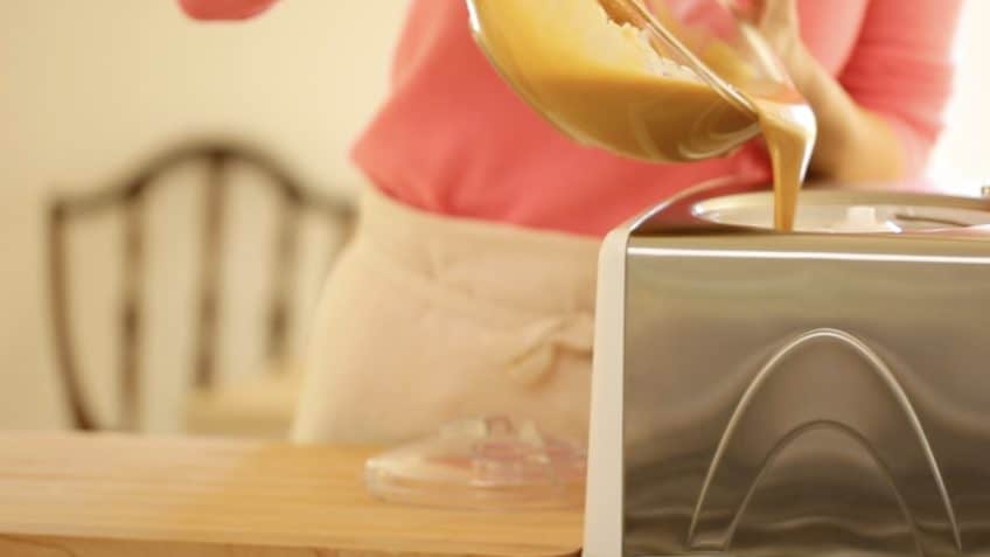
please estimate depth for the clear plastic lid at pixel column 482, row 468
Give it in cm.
Around 181.6 cm.
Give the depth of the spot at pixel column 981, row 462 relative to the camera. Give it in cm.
The camera is 163.3 cm from the spot at pixel column 981, row 462.
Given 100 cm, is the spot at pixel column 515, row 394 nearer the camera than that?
no
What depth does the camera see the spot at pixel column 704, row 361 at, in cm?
Roughly 166.3 cm.
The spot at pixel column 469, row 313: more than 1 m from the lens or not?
yes
